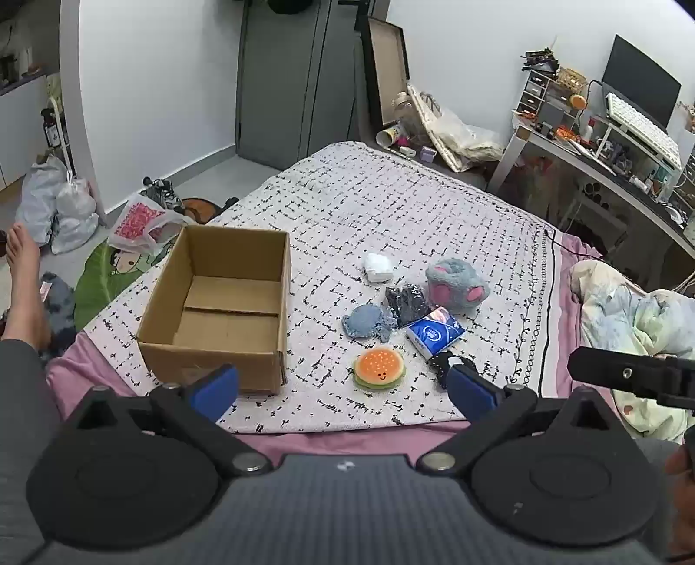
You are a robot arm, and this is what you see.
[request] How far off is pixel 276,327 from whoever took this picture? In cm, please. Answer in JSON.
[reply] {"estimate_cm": 42.2}
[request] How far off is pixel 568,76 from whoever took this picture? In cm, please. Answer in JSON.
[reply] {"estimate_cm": 72.1}
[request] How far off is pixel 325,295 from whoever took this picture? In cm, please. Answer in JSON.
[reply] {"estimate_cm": 48.4}
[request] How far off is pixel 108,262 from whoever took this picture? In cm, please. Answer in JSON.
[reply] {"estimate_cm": 100.6}
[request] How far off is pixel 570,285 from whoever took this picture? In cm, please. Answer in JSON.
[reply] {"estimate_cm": 58.3}
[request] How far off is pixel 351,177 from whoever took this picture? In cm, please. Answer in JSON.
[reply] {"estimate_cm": 73.8}
